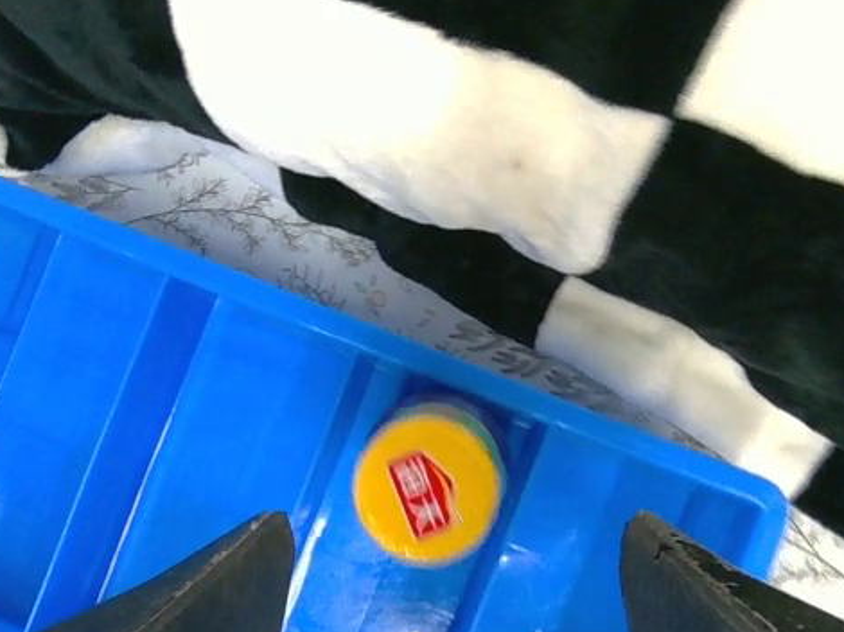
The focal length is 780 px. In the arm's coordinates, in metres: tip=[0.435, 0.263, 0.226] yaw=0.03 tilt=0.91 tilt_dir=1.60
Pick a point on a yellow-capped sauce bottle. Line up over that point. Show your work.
Yellow-capped sauce bottle: at (430, 474)
Going straight down, the gripper lands at: (457, 496)
Error right in the image ~ -0.009 m
Error up in the image ~ 0.007 m
Image right, in the arm's axes = (cos(yaw), sin(yaw)) = (cos(0.03), sin(0.03)) = (1.000, 0.030)
Image up, in the arm's axes = (-sin(yaw), cos(yaw)) = (-0.030, 1.000)
Move = error right * image right + error up * image up = -0.009 * (1.000, 0.030) + 0.007 * (-0.030, 1.000) = (-0.009, 0.007) m
Target = tip + move = (0.435, 0.263) + (-0.009, 0.007) = (0.426, 0.270) m
Distance to move = sqrt((-0.009)**2 + 0.007**2) = 0.011 m
Lined up before moving (within 0.02 m)? 0.011 < 0.02, so yes
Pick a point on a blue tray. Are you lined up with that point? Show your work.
Blue tray: at (171, 368)
Going straight down, the gripper lands at: (457, 496)
Error right in the image ~ -0.128 m
Error up in the image ~ 0.053 m
Image right, in the arm's axes = (cos(yaw), sin(yaw)) = (cos(0.03), sin(0.03)) = (1.000, 0.030)
Image up, in the arm's axes = (-sin(yaw), cos(yaw)) = (-0.030, 1.000)
Move = error right * image right + error up * image up = -0.128 * (1.000, 0.030) + 0.053 * (-0.030, 1.000) = (-0.130, 0.049) m
Target = tip + move = (0.435, 0.263) + (-0.130, 0.049) = (0.305, 0.312) m
Distance to move = sqrt((-0.130)**2 + 0.049**2) = 0.139 m
Lined up (within 0.02 m)? 0.139 >= 0.02, so no
